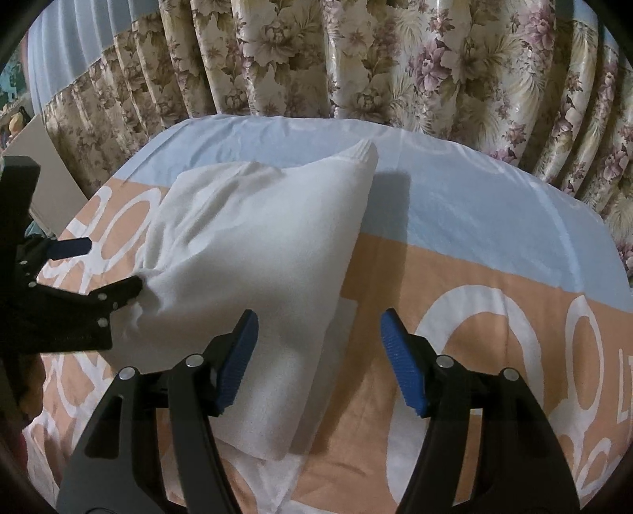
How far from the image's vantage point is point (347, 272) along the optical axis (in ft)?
0.687

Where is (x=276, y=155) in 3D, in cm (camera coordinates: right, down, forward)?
(-5.8, -13.9, 32.7)

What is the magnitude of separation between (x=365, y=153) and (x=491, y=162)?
24.9 centimetres

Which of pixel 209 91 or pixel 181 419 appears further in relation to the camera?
pixel 209 91

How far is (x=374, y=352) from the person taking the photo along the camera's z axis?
16.6 centimetres

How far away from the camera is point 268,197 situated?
0.209 metres

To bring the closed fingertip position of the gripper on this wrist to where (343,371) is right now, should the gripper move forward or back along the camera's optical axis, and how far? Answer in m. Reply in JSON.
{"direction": "forward", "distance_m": 0.030}

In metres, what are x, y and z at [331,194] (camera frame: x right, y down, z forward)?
(0.011, -0.047, 0.191)

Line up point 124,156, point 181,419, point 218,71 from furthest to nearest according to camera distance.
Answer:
point 124,156
point 218,71
point 181,419

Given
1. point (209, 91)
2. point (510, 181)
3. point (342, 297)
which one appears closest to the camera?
point (342, 297)

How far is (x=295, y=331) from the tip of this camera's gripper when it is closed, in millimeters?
22

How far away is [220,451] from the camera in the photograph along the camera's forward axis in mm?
119

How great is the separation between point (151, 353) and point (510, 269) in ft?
1.080

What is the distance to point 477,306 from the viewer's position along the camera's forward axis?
0.179 metres

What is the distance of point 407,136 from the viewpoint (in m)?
0.347

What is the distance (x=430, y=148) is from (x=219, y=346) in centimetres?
37.8

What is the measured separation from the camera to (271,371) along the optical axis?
0.131 m

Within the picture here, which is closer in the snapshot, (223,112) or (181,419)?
(181,419)

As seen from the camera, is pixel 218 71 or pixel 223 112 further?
pixel 223 112

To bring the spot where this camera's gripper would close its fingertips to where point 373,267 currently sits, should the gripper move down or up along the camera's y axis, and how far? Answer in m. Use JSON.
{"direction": "up", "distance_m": 0.024}

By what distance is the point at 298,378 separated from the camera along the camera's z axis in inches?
5.21

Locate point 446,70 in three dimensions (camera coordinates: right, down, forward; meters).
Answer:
(0.253, -0.358, 0.326)

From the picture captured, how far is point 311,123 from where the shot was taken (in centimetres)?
38.0

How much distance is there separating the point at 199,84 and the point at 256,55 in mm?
246

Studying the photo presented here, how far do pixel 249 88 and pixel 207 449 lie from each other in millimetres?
681

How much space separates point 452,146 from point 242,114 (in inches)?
24.54

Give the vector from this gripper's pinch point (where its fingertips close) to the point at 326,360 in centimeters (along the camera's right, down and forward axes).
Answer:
(0.6, 4.1, 3.6)
